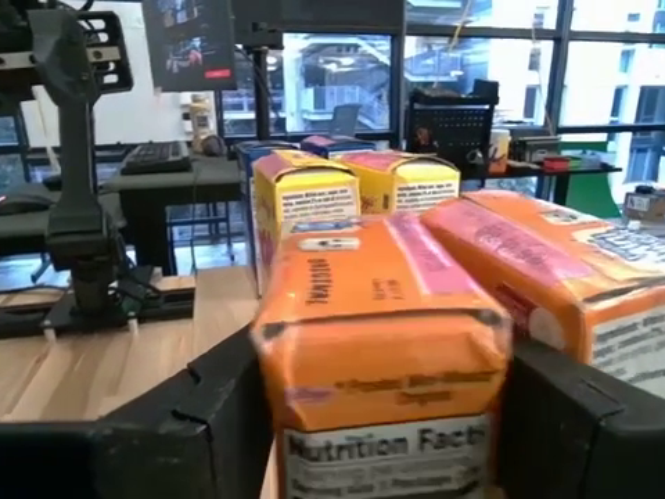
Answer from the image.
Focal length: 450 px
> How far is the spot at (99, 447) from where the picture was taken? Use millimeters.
37
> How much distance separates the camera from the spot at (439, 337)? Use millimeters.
71
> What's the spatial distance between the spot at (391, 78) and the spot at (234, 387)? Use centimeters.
384.5
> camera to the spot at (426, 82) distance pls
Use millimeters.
3718
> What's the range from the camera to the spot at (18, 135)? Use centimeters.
294.1
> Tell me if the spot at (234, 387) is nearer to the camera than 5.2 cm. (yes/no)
no
